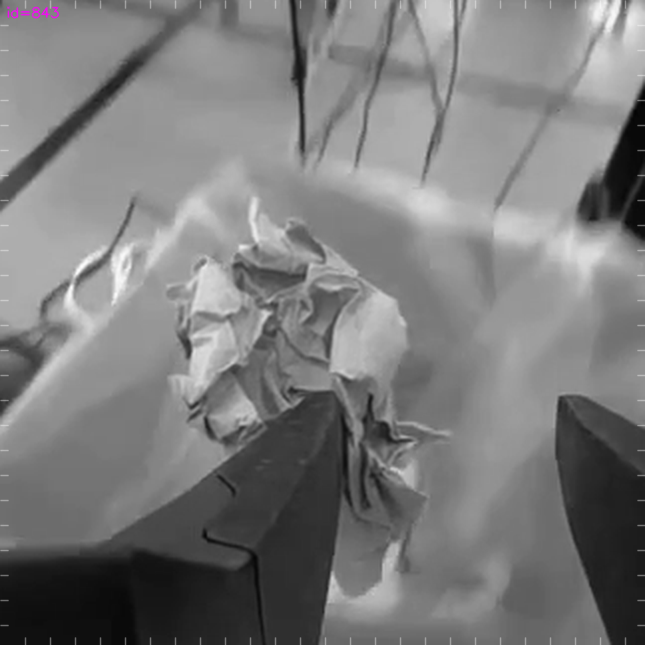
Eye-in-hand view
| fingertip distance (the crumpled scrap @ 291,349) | 3.7 cm |
